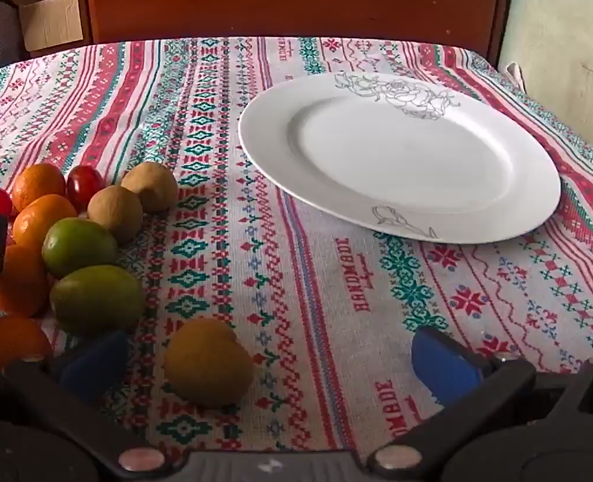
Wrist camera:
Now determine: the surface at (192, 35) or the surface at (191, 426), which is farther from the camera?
the surface at (192, 35)
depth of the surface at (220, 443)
126 millimetres
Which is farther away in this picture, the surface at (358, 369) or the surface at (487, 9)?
the surface at (487, 9)
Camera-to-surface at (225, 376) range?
127 millimetres
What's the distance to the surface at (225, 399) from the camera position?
128 millimetres
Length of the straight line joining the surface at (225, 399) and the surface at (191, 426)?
16 millimetres
